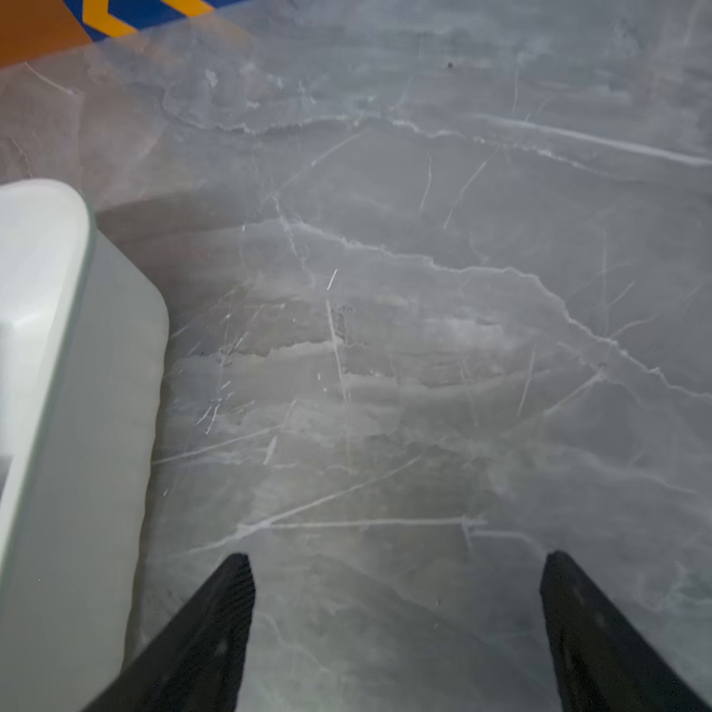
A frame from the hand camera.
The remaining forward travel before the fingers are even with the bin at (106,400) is 6.6cm.
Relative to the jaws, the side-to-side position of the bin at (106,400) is 11.7cm left.
